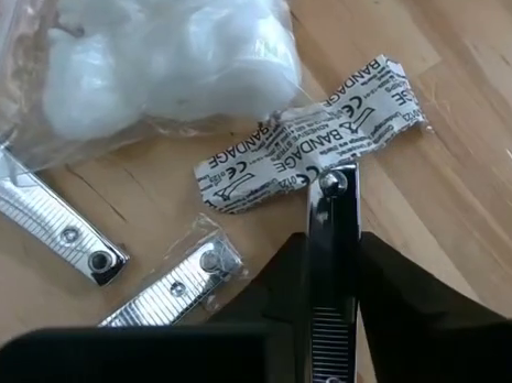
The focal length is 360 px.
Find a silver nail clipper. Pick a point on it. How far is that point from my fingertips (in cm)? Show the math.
Where the fingertips would meet: pixel (335, 245), depth ~ 10.9 cm
Silver nail clipper: pixel (20, 196), depth ~ 9.2 cm
Ahead = object depth - fingertip depth = 9.2 - 10.9 = -1.7 cm
Right of the fingertips ~ -8.4 cm
Down from the fingertips ~ -1.6 cm
Total distance = sqrt(ahead**2 + right**2 + down**2) = sqrt((-1.7)**2 + (-8.4)**2 + (-1.6)**2) = 8.7 cm
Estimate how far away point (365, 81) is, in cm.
10.4
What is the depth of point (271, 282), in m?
0.07
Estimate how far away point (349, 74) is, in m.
0.12
